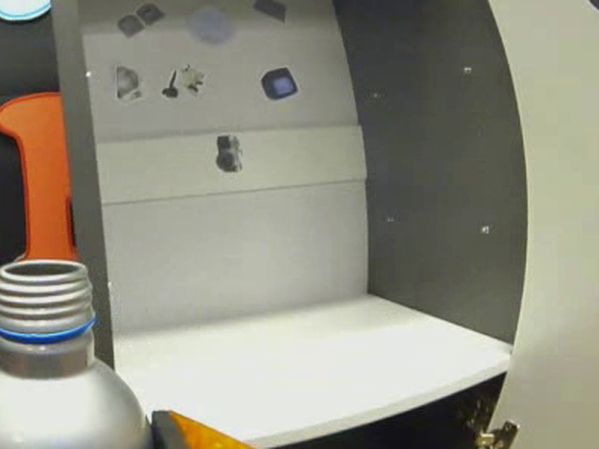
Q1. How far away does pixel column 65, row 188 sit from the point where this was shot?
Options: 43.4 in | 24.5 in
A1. 24.5 in

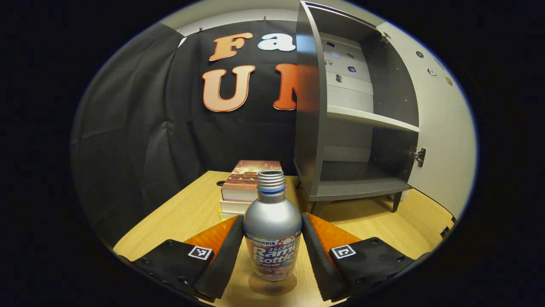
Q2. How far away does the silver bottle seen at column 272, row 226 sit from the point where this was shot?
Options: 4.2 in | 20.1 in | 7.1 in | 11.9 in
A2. 4.2 in

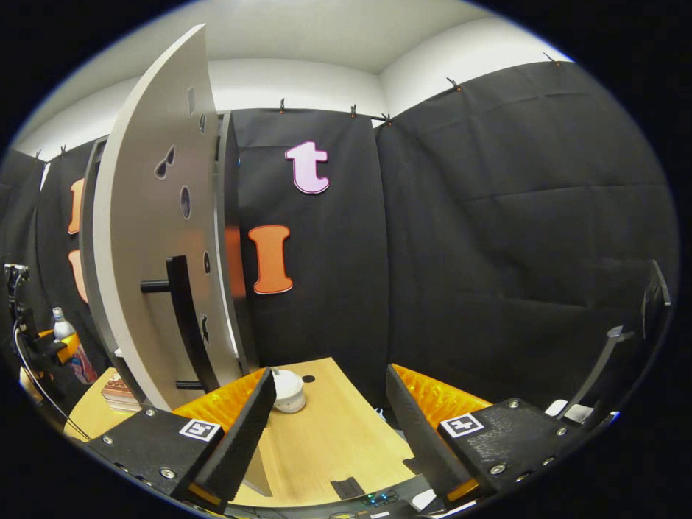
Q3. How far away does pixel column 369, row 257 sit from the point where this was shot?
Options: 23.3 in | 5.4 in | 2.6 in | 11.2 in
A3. 11.2 in

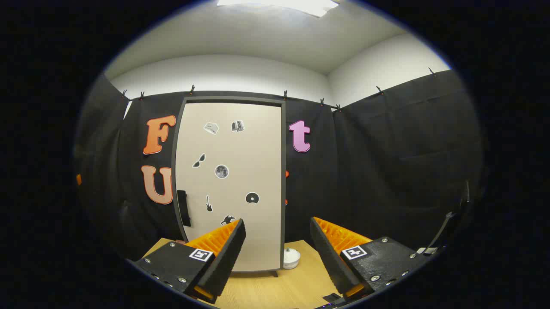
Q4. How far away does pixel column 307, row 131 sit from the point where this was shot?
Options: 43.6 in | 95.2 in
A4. 43.6 in

